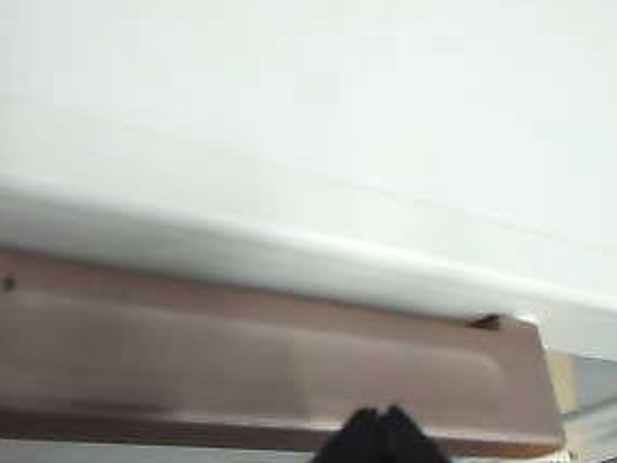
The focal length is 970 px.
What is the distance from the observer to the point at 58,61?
0.492 feet

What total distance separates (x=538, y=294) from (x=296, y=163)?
6.0cm

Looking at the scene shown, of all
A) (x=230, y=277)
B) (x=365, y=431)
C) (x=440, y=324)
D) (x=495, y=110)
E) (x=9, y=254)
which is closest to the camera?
(x=365, y=431)

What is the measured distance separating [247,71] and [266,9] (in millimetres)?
17

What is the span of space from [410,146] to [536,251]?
35mm

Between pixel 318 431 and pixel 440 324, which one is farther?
pixel 440 324

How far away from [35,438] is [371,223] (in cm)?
6.6

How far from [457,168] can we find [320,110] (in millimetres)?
33

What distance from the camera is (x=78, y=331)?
0.146m

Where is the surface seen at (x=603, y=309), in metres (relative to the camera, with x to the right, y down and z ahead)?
(0.064, 0.017, 0.206)

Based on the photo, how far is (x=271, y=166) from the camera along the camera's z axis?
0.544 ft

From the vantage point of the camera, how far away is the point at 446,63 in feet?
0.681

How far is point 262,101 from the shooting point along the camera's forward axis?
17.1cm

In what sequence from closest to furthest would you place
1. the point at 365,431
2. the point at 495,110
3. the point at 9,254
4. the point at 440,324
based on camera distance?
the point at 365,431 → the point at 9,254 → the point at 440,324 → the point at 495,110

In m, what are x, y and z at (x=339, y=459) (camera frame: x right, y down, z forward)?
(0.004, 0.026, 0.112)

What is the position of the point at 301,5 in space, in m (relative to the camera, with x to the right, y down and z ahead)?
(-0.001, -0.043, 0.188)

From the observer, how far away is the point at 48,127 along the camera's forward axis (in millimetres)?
144

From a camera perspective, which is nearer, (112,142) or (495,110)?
(112,142)

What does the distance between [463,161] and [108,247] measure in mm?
78

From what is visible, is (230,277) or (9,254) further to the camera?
(230,277)

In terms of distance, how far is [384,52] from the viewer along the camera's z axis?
0.197m

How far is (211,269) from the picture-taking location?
16.3cm

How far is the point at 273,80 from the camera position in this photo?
0.174 m
